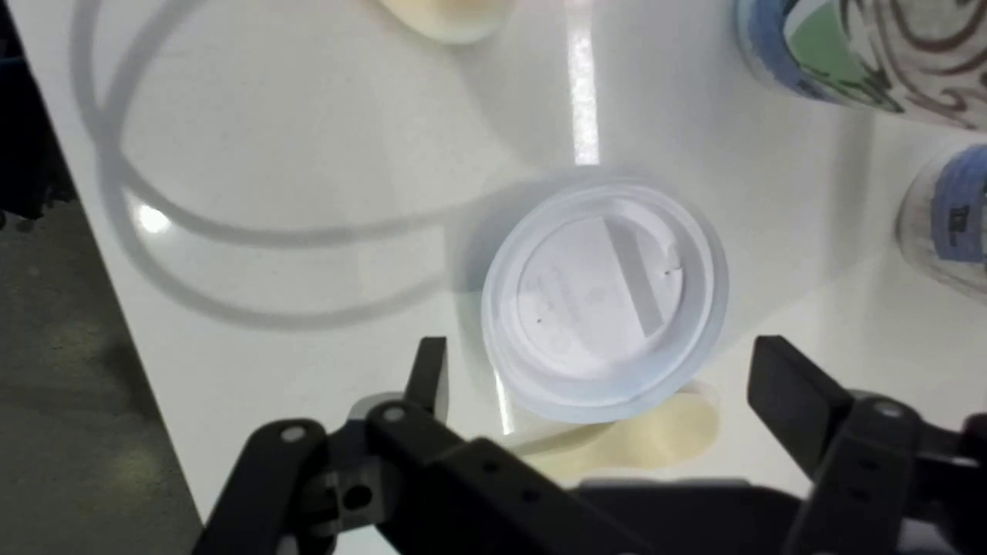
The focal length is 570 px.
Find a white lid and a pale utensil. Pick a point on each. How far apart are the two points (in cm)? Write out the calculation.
White lid: at (594, 307), depth ≈ 22.0 cm
Pale utensil: at (672, 432), depth ≈ 23.5 cm
Difference in the image plane ≈ 6.3 cm
Depth difference = 23.5 - 22.0 = 1.5 cm
Total distance = sqrt(difference in the image plane^2 + depth difference^2) = sqrt(6.3^2 + 1.5^2) = 6.5 cm
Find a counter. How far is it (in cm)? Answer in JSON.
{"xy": [293, 139], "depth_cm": 18.4}
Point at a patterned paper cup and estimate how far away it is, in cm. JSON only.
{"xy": [887, 53], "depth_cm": 13.3}
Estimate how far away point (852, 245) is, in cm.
23.1
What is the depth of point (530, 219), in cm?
20.5
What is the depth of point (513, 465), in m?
0.091
